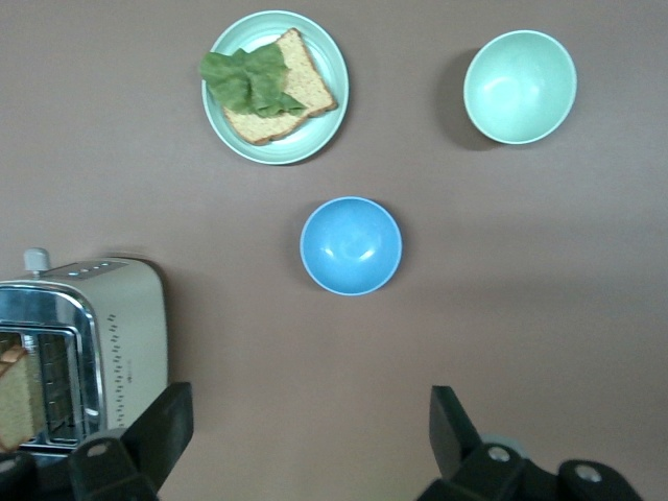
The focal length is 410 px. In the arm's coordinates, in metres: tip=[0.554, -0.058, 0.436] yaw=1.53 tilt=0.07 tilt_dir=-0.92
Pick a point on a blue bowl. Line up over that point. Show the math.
Blue bowl: pixel (351, 237)
Spot straight below the gripper: (346, 258)
Gap right in the image ~ 0.009 m
Gap up in the image ~ 0.030 m
Image right, in the arm's axes = (cos(yaw), sin(yaw)) = (cos(1.53), sin(1.53)) = (0.041, 0.999)
Image up, in the arm's axes = (-sin(yaw), cos(yaw)) = (-0.999, 0.041)
Move = gap right * image right + gap up * image up = 0.009 * (0.041, 0.999) + 0.030 * (-0.999, 0.041) = (-0.030, 0.010) m
New position = tip + move = (0.554, -0.058) + (-0.030, 0.010) = (0.524, -0.048) m
Distance to move = sqrt((-0.030)**2 + 0.010**2) = 0.032 m
Lined up before the move (within 0.02 m)? 0.032 >= 0.02, so no
